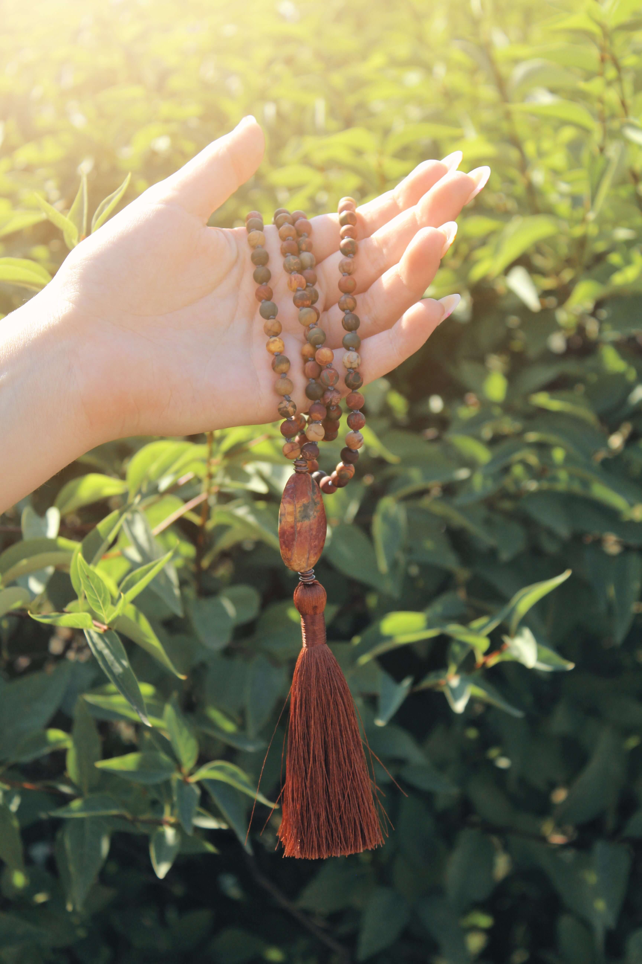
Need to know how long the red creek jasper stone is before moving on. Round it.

0.04 m.

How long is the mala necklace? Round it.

0.27 m.

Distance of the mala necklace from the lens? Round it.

0.43 m.

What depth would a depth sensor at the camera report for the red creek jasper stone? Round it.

0.43 m.

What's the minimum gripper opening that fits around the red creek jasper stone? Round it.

0.02 m.

